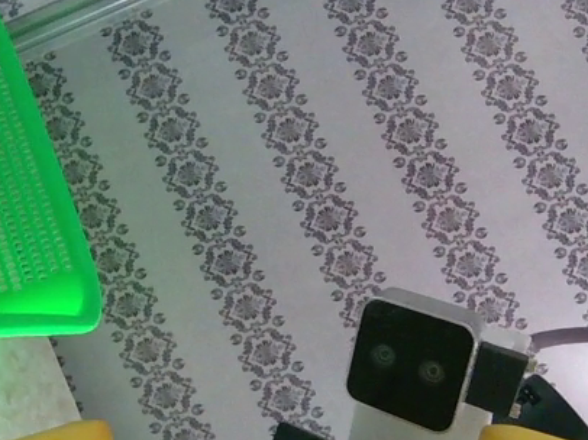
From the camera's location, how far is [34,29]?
694 millimetres

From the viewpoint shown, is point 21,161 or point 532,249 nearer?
point 21,161

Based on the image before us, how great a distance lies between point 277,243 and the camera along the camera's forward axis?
2.285 ft

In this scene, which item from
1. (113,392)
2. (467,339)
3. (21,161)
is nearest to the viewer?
(467,339)

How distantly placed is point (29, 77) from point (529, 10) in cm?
62.8

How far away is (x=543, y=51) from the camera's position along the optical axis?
2.322 feet

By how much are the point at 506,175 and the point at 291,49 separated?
0.305 meters

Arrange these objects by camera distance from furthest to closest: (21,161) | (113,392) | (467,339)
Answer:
(113,392), (21,161), (467,339)

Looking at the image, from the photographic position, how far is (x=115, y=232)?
2.300 ft

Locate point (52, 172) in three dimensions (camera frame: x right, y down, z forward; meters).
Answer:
(-0.235, -0.046, 0.554)

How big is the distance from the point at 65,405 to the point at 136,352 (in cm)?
12.0

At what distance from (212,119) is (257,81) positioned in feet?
0.238

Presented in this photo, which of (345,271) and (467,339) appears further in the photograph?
(345,271)

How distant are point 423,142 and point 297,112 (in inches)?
6.25

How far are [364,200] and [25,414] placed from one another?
431 millimetres

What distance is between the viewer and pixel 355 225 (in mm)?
696

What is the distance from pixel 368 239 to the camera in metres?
0.695

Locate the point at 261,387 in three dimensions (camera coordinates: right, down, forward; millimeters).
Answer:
(-39, 202, 682)

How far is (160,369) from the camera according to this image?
685mm

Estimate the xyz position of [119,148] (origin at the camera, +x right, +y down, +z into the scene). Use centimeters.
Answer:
(-21.7, -8.9, 71.0)

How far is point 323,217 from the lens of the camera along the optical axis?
0.698 metres

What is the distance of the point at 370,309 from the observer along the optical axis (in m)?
0.210

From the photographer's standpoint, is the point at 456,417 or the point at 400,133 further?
the point at 400,133
